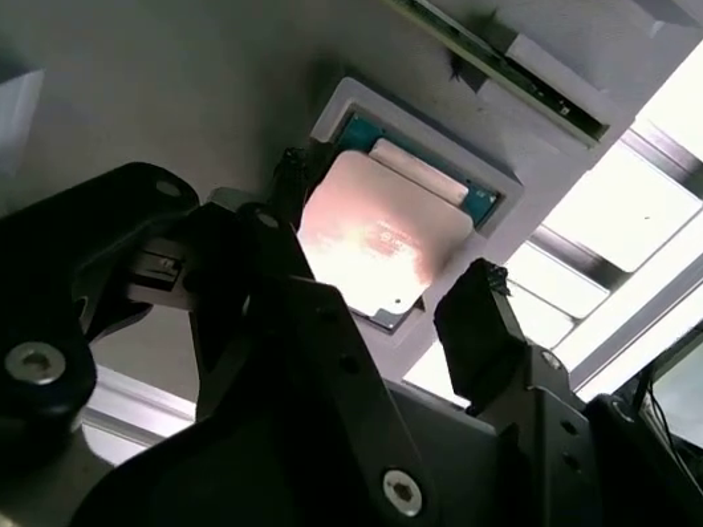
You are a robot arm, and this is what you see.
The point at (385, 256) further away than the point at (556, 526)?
yes
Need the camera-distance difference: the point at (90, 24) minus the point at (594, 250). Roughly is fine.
approximately -43 mm
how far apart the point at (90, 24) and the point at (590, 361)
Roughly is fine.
approximately 195 mm
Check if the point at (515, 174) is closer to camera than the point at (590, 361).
yes
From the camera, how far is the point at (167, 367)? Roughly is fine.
approximately 190 mm
